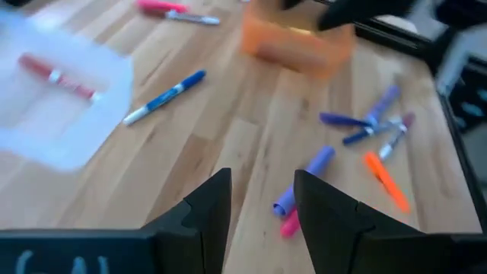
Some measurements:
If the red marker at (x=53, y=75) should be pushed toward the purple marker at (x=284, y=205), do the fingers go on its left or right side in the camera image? left
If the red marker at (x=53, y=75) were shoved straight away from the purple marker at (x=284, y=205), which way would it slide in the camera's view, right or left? left
